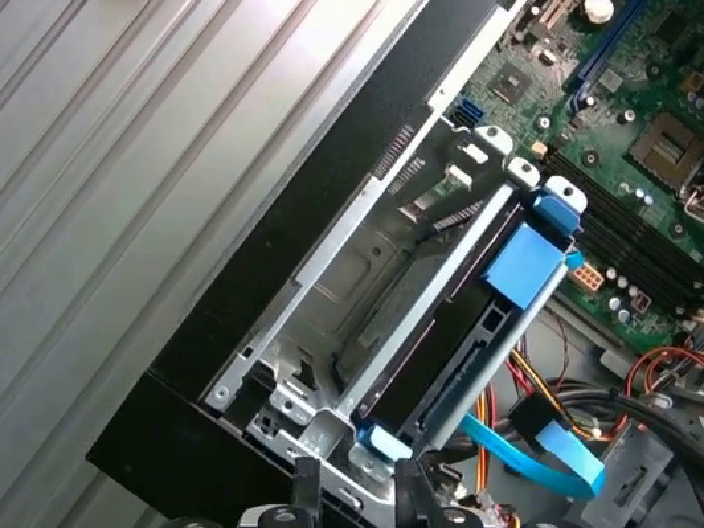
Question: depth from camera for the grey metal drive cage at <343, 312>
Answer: roughly 34.2 centimetres

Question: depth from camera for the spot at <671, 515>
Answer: roughly 32.8 centimetres

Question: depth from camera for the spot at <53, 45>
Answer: roughly 33.7 centimetres

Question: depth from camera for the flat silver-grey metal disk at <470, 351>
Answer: roughly 19.6 centimetres

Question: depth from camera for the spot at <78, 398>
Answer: roughly 32.9 centimetres

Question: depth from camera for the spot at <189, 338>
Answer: roughly 16.6 centimetres

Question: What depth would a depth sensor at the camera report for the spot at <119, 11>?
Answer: roughly 34.2 centimetres

